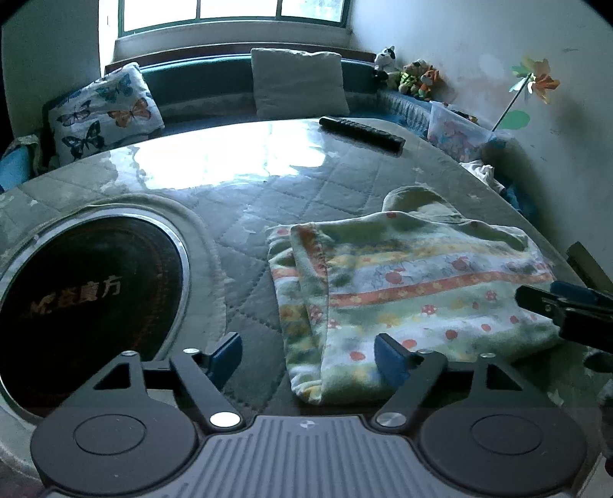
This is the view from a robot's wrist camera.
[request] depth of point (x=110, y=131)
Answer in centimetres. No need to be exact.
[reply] 105 cm
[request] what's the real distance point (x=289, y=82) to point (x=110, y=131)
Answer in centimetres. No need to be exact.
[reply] 108 cm
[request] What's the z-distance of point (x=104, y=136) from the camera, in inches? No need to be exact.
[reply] 41 in
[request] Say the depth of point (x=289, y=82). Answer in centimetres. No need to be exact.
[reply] 147 cm
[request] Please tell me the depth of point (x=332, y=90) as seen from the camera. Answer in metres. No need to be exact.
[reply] 1.57 m
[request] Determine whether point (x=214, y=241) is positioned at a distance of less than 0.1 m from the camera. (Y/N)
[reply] N
